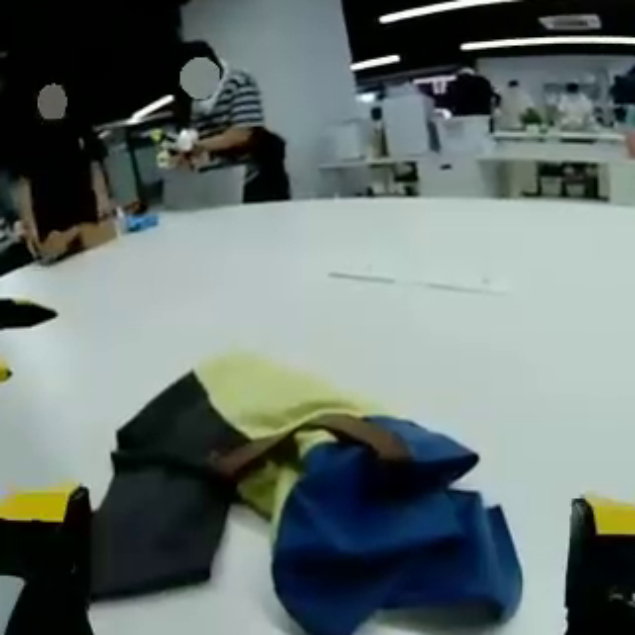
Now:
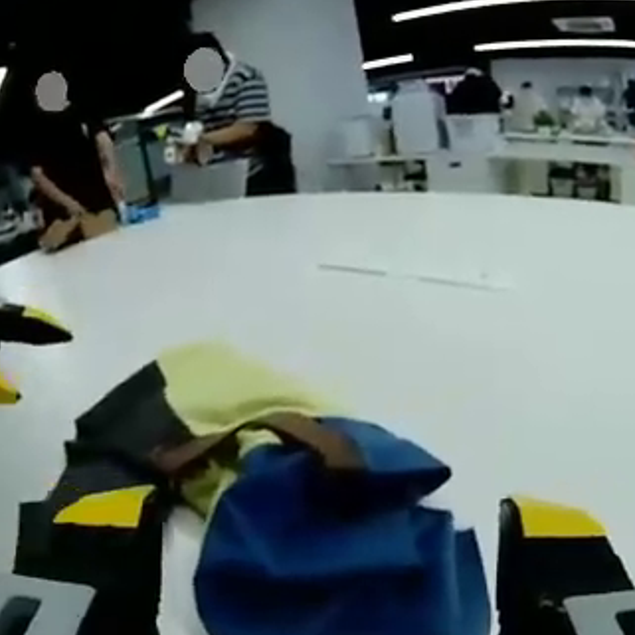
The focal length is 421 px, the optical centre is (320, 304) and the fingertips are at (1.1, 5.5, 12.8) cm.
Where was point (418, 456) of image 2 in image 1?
[451, 447]
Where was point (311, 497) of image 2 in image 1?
[369, 486]
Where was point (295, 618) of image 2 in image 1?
[362, 589]
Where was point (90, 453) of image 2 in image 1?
[138, 462]
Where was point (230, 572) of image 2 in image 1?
[306, 555]
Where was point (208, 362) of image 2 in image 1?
[248, 372]
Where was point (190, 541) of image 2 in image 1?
[253, 533]
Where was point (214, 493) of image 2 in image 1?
[276, 489]
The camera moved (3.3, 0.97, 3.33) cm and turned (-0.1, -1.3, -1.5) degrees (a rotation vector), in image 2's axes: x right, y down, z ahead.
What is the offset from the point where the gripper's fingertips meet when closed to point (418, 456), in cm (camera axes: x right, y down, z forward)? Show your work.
Same point in image 1: (451, 447)
Lens distortion: too large to triangulate
Estimated depth: about 21.0 cm
Right of the camera: about 5.2 cm
Down from the camera: about 8.1 cm
Offset = (right, down, depth) - fingertips = (5.2, 8.1, 21.0) - (1.1, 5.5, 12.8) = (4.1, 2.6, 8.2) cm
If I closed now, would that point be between the fingertips? no
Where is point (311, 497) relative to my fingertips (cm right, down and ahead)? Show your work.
Same point in image 1: (369, 486)
Lens distortion: large, but it has little effect on this depth
Without the rotation = (369, 486) rotated by (0.1, 1.3, 1.5) degrees = (374, 487)
Disparity in x = 374 - 311 = 63 px
Pixels from centre = 374 - 320 = 54 px
Depth = (focal length * move right - pixels from centre * move ahead) / disparity = (421 * 3.3 - 54 * 3.33) / 63 = (1389.3 - 179.82) / 63 = 1209.48 / 63 = 19.2 cm
Right of the camera: about -0.5 cm
Down from the camera: about 9.5 cm
Offset = (right, down, depth) - fingertips = (-0.5, 9.5, 19.2) - (1.1, 5.5, 12.8) = (-1.6, 4.0, 6.4) cm
If I closed now, would that point be between the fingertips? no
